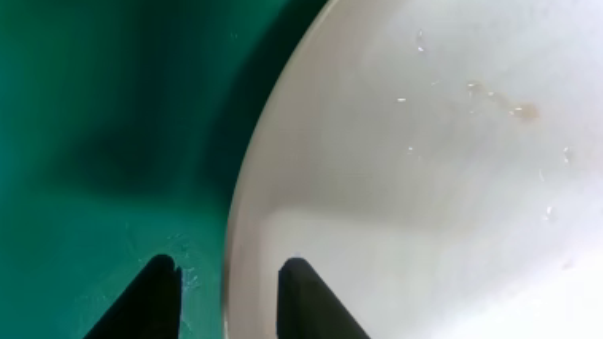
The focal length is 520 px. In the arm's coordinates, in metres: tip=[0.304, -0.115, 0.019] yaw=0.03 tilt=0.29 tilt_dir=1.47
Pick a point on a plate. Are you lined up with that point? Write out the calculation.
Plate: at (490, 164)
Going straight down, the gripper lands at: (222, 246)
Offset right in the picture ≈ 0.058 m
Offset up in the picture ≈ 0.018 m
Picture right, in the arm's axes = (cos(yaw), sin(yaw)) = (cos(0.03), sin(0.03)) = (1.000, 0.030)
Picture up, in the arm's axes = (-sin(yaw), cos(yaw)) = (-0.030, 1.000)
Move = offset right × picture right + offset up × picture up = 0.058 × (1.000, 0.030) + 0.018 × (-0.030, 1.000) = (0.057, 0.020) m
New position = tip + move = (0.304, -0.115) + (0.057, 0.020) = (0.361, -0.095) m
Distance to move = √(0.057² + 0.020²) = 0.060 m
Lined up (within 0.02 m)? 0.060 ≥ 0.02, so no
